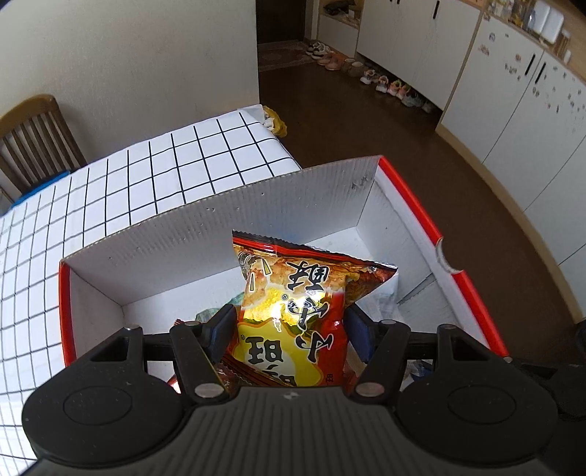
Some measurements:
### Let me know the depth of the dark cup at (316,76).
I can't tell, because I don't see any dark cup.

### Checking: how far is the red-edged box at (413,205) from my camera right now?
It's roughly 185 millimeters from the lens.

